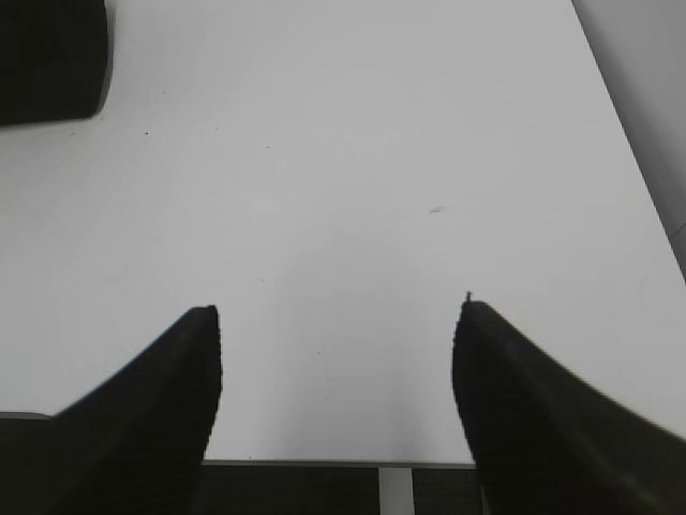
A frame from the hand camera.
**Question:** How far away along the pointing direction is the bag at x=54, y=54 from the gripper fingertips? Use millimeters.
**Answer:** Around 294 millimeters

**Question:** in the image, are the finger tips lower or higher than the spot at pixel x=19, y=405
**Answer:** Higher

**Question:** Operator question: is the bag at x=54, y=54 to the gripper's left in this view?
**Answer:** Yes

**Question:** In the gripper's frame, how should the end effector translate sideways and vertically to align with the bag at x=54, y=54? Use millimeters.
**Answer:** Left by 193 millimeters / up by 37 millimeters

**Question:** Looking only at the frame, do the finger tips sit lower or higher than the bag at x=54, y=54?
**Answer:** Lower

